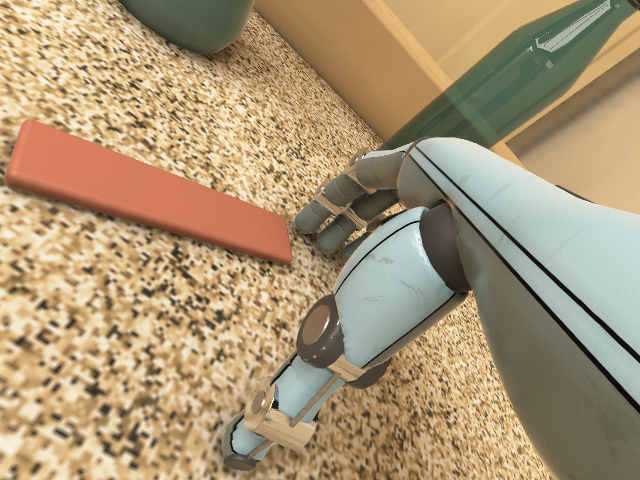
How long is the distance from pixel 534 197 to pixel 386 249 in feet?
0.12

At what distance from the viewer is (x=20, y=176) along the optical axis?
144 millimetres

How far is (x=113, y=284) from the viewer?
0.504 ft

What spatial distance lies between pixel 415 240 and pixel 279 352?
0.360ft

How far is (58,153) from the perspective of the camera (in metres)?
0.16

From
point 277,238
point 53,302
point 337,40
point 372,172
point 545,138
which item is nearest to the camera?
point 53,302

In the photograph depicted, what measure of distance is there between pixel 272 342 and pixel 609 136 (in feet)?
2.42

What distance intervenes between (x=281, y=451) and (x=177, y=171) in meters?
0.14

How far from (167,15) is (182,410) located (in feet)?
0.74

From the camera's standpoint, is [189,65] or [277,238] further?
[189,65]

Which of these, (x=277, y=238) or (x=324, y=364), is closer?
(x=324, y=364)

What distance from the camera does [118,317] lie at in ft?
0.49

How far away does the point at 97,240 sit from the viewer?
0.521 ft

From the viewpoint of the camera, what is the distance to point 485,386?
313 millimetres

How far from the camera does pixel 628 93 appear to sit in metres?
0.72

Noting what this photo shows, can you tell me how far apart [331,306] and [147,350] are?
7.3 cm

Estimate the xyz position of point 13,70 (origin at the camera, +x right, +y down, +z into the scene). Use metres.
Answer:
(-0.130, -0.072, 0.174)

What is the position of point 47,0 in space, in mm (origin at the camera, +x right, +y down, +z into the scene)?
(-140, -123, 210)

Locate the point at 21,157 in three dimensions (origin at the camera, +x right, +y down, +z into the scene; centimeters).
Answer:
(-10.7, -3.0, 14.7)

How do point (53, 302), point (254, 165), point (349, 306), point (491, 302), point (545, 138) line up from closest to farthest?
point (491, 302) < point (349, 306) < point (53, 302) < point (254, 165) < point (545, 138)

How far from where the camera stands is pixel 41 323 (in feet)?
0.43

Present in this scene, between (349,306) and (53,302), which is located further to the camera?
(53,302)

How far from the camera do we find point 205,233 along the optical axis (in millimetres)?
189
